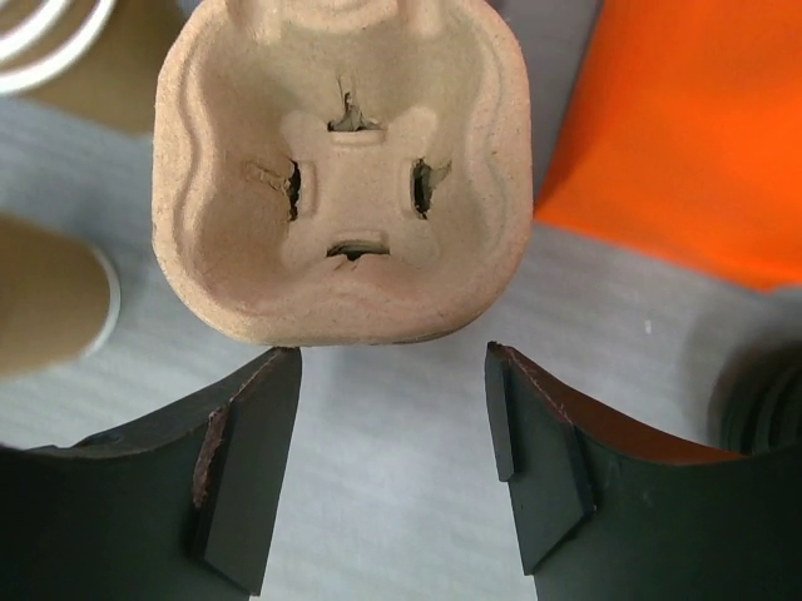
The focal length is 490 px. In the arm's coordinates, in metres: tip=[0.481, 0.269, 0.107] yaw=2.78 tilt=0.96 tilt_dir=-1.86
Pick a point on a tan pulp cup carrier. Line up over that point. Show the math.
Tan pulp cup carrier: at (343, 140)
Going straight down, the gripper lands at: (414, 352)
Error right in the picture ≈ -0.020 m
Error up in the picture ≈ 0.075 m
Picture right, in the arm's axes = (cos(yaw), sin(yaw)) = (cos(2.78), sin(2.78)) = (-0.935, 0.354)
Picture up, in the arm's axes = (-sin(yaw), cos(yaw)) = (-0.354, -0.935)
Move = error right × picture right + error up × picture up = -0.020 × (-0.935, 0.354) + 0.075 × (-0.354, -0.935) = (-0.008, -0.077) m
Goal = tip + move = (0.481, 0.269) + (-0.008, -0.077) = (0.473, 0.192) m
Distance to move = √((-0.008)² + (-0.077)²) = 0.077 m
Lined up to begin with (within 0.02 m)? 0.077 ≥ 0.02, so no
